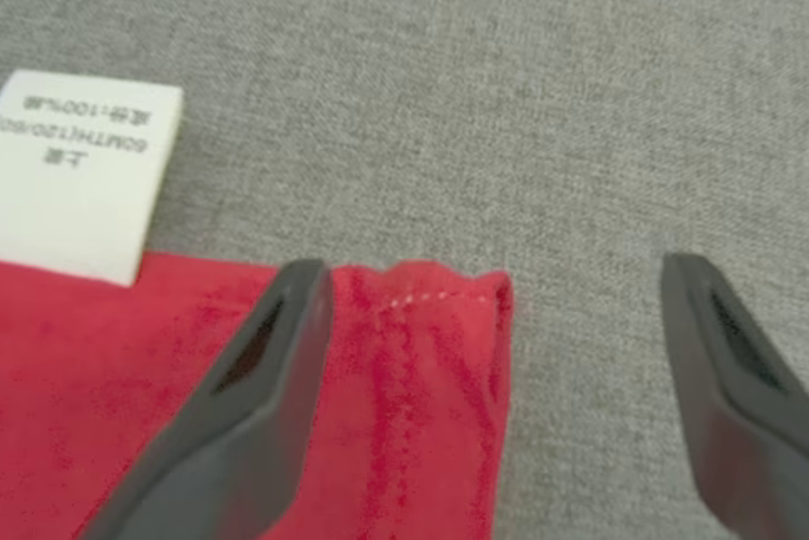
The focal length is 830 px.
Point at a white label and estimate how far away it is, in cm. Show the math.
Pixel: (62, 178)
Endpoints: (40, 269), (79, 75)
Span in pixels = sqrt((79 - 40)^2 + (269 - 75)^2) = 198 px
Real span ≈ 3.1 cm
Depth = focal length * real span / span in pixels = 830 * 3.1 / 198 = 13.0 cm
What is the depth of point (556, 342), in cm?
13.6
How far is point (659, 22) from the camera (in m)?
0.18
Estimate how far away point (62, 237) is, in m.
0.12
